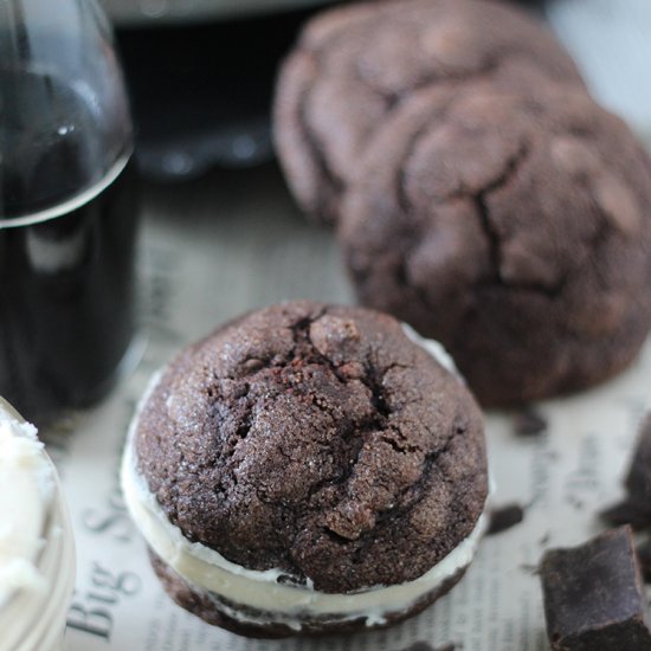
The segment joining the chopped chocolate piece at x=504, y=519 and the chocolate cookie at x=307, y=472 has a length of 6.6 cm.
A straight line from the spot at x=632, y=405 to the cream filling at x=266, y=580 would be 11.4 cm long.
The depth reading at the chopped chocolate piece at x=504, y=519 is 34.0 cm.
